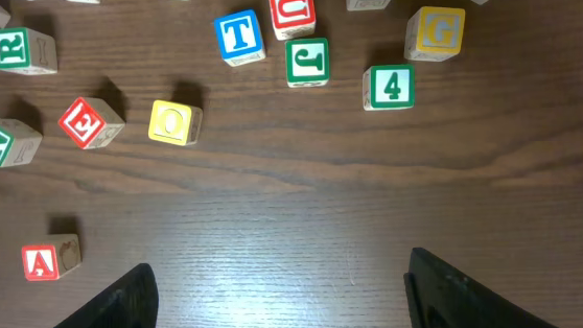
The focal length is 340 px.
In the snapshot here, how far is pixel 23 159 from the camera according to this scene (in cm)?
27.5

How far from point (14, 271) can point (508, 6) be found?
47.6cm

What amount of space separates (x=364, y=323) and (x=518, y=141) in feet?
0.633

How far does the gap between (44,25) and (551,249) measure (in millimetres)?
457

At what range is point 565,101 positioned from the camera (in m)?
0.270

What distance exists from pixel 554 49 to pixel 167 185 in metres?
0.323

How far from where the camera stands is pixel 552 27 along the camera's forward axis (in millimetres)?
264

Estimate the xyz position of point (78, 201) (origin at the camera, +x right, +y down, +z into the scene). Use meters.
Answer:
(-0.189, 0.033, 0.289)

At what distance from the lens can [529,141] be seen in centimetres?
27.3

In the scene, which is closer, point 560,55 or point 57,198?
point 560,55

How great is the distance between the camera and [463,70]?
269 mm

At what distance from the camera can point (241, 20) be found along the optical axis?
24.0cm

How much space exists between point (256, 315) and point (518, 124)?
0.868 ft

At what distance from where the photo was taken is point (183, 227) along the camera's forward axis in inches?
11.35

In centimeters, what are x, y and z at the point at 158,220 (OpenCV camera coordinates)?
(-11.6, 5.0, 28.8)

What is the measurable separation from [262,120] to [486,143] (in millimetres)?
178

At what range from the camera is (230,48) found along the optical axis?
0.793 ft

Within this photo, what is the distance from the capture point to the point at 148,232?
0.290 metres

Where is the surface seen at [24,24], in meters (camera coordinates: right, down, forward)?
(-0.229, -0.120, 0.273)
